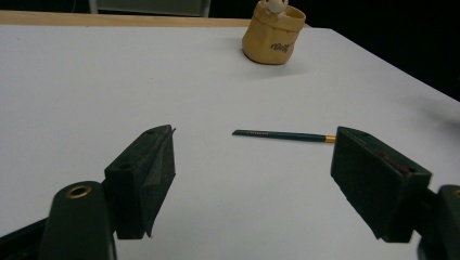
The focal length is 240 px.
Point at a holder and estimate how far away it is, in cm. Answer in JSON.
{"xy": [275, 34], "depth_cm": 34.7}
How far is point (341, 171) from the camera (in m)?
0.09
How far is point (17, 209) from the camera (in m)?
0.15
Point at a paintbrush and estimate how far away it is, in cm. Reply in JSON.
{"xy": [282, 134], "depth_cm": 26.0}
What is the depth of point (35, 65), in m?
0.25
